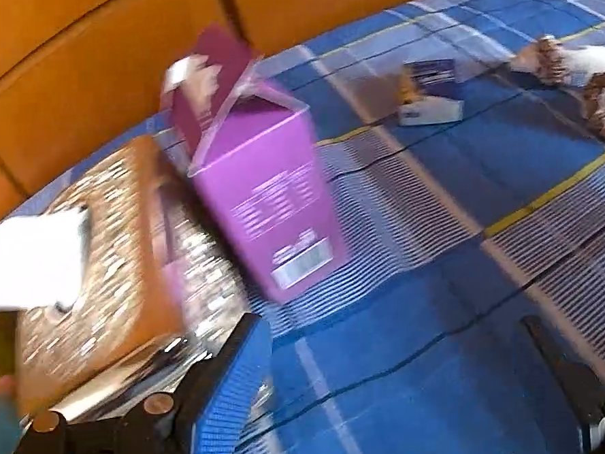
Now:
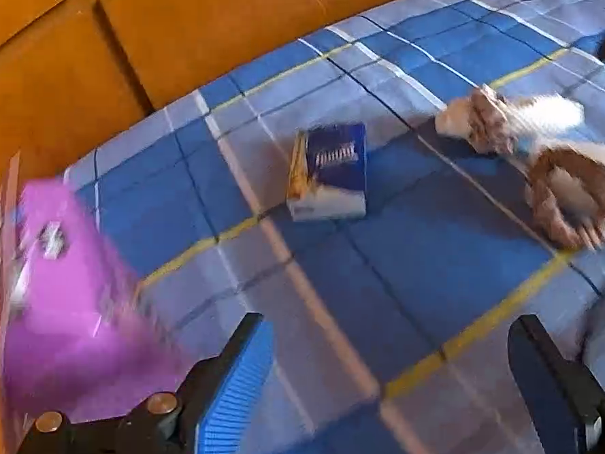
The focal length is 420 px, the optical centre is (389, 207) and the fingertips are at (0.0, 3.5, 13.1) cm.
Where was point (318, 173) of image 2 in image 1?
[424, 88]
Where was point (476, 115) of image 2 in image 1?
[542, 54]
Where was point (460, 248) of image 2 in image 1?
[535, 143]
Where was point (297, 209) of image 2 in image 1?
[406, 115]
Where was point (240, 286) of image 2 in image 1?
[361, 167]
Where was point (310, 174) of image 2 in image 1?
[418, 88]
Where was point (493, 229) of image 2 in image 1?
[559, 132]
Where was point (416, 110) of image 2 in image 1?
[493, 57]
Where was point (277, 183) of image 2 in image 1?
[385, 101]
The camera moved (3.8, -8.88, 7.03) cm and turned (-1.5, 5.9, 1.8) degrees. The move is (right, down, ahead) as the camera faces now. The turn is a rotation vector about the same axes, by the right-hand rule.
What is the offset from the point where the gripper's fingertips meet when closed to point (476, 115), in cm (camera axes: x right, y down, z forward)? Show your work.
Match in image 1: (542, 54)
Lens distortion: too large to triangulate
Estimated depth ≈ 28.9 cm
Right of the camera ≈ 6.2 cm
Down from the camera ≈ -6.6 cm
From the fingertips = (right, down, depth) − fingertips = (6.2, -6.6, 28.9) − (0.0, 3.5, 13.1) = (6.2, -10.1, 15.8) cm
Would the fingertips close on that exact spot? no
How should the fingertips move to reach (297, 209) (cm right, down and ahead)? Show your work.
Match in image 1: (406, 115)
Lens distortion: small
With the camera's turn undone = (406, 115) rotated by (1.5, -5.9, -1.8) degrees = (360, 103)
Disparity in y = 103 − 209 = -106 px
Pixels from centre = 103 − 207 = -104 px
Depth = (focal length × move down − pixels from centre × move ahead) / disparity = (420 × (-8.88) − (-104) × 7.03) / (-106) = (-3729.6 − (-731.12)) / (-106) = -2998.48 / (-106) = 28.3 cm
Right of the camera = (x − centre x) × depth / focal length = (297 − 389) × 28.3 / 420 = -6.2 cm
Down from the camera = (y − centre y) × depth / focal length = (209 − 207) × 28.3 / 420 = 0.1 cm
From the fingertips = (right, down, depth) − fingertips = (-6.2, 0.1, 28.3) − (0.0, 3.5, 13.1) = (-6.2, -3.4, 15.2) cm
Would the fingertips close on that exact spot? no
